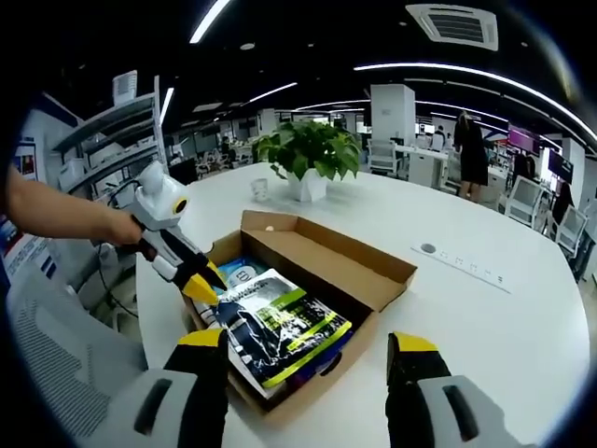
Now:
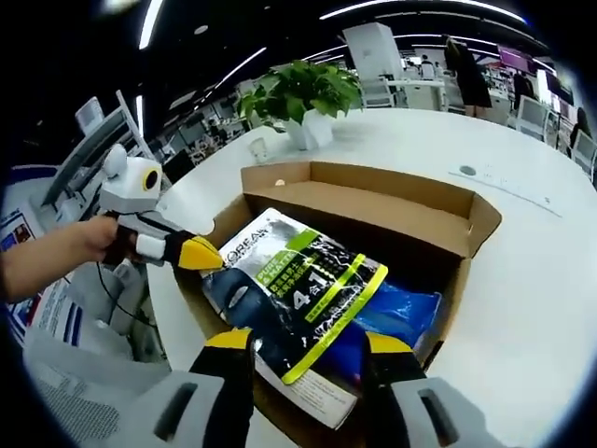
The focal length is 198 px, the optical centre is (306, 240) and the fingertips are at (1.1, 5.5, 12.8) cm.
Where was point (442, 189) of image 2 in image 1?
[391, 262]
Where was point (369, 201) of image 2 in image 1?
[332, 260]
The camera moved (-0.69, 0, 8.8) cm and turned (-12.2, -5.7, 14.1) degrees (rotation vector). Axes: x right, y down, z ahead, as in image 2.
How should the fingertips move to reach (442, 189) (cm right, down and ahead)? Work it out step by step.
In image 1: (391, 262)
Lens distortion: too large to triangulate
Depth ~ 21.8 cm
Right of the camera ~ 18.7 cm
Down from the camera ~ -7.0 cm
Offset = (right, down, depth) - fingertips = (18.7, -7.0, 21.8) - (1.1, 5.5, 12.8) = (17.6, -12.5, 9.0) cm
Between the fingers? no
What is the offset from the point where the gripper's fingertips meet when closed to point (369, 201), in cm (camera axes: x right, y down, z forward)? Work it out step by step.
In image 1: (332, 260)
Lens distortion: too large to triangulate
Depth ~ 25.0 cm
Right of the camera ~ 8.4 cm
Down from the camera ~ -5.2 cm
Offset = (right, down, depth) - fingertips = (8.4, -5.2, 25.0) - (1.1, 5.5, 12.8) = (7.3, -10.7, 12.2) cm
Between the fingers? no
